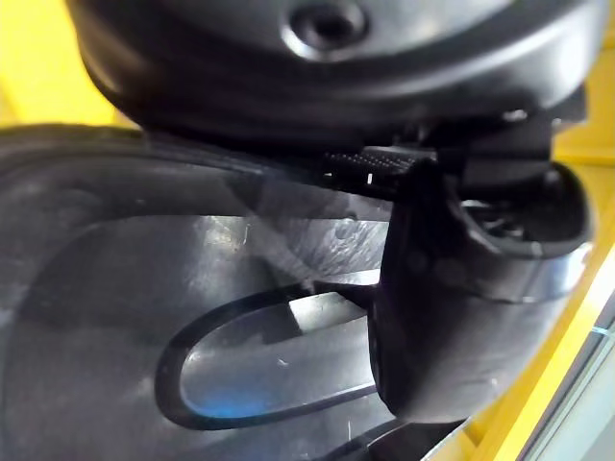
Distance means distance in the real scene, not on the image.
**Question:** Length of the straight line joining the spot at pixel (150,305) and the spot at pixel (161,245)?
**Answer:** 2 centimetres

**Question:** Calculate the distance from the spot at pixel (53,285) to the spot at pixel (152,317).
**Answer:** 3 centimetres

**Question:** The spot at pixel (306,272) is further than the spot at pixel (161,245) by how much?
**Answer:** 3 centimetres

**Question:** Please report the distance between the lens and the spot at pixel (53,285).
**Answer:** 8 centimetres

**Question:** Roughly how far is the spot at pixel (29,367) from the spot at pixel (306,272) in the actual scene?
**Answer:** 9 centimetres

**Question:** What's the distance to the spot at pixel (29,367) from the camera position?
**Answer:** 8 centimetres

